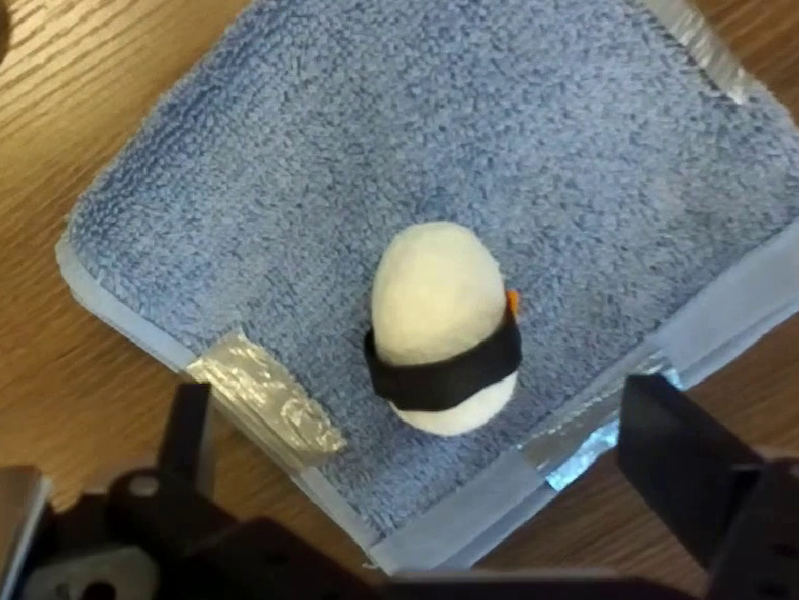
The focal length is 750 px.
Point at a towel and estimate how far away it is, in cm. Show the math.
Location: (460, 85)
Edge pixels: (246, 10), (599, 379)
Apparent size = sqrt((599 - 246)^2 + (379 - 10)^2) = 511 px
Physical size ≈ 14.9 cm
Depth = focal length * physical size / apparent size = 750 * 14.9 / 511 = 21.9 cm
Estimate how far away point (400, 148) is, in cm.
20.7
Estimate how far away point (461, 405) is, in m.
0.200
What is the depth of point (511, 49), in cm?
19.8
